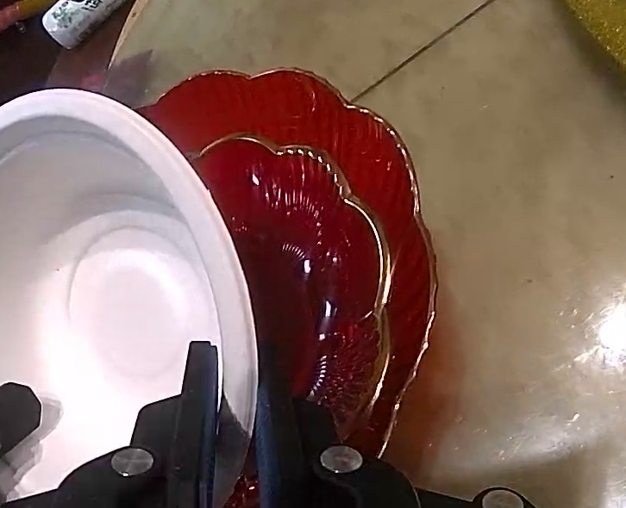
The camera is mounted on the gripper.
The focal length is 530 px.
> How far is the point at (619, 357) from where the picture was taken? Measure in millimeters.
About 170mm
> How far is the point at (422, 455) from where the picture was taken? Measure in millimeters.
About 186mm
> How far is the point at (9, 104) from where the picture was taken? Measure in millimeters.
About 126mm
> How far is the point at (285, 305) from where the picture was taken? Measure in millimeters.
About 186mm
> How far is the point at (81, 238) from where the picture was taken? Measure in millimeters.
About 166mm
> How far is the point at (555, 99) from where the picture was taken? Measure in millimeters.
About 225mm
